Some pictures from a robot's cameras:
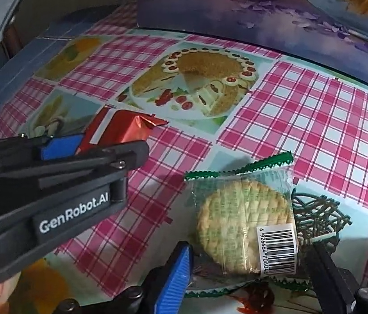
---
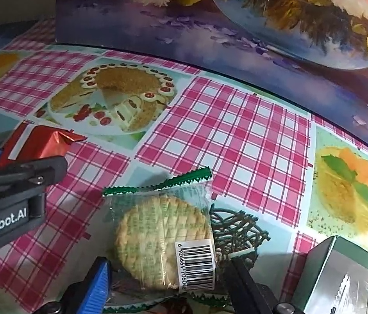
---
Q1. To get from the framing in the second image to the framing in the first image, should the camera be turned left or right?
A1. Left

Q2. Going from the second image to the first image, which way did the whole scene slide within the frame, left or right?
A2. Right

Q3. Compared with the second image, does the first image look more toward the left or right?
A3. Left

